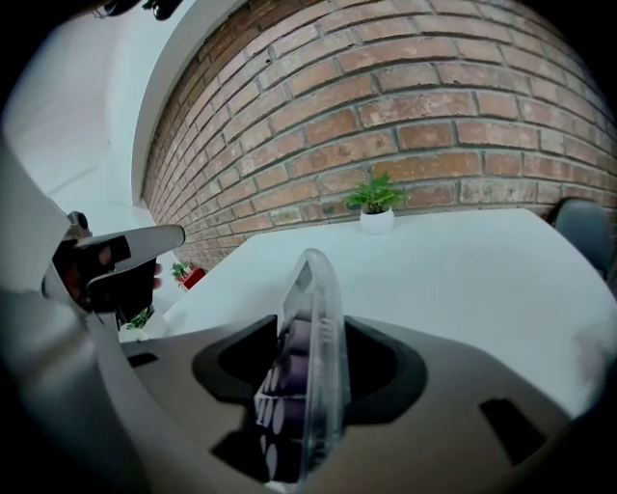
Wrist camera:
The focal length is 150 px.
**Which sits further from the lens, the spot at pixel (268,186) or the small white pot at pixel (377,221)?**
the spot at pixel (268,186)

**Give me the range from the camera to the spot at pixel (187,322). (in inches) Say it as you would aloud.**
eight inches

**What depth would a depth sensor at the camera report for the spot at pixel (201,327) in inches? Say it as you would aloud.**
seven inches

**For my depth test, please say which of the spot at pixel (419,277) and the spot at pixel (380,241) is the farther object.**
the spot at pixel (380,241)

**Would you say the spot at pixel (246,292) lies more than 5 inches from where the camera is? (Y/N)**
Y

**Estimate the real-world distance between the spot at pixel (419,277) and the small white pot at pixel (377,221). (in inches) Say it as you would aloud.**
five inches

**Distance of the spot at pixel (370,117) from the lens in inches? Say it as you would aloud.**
eight inches

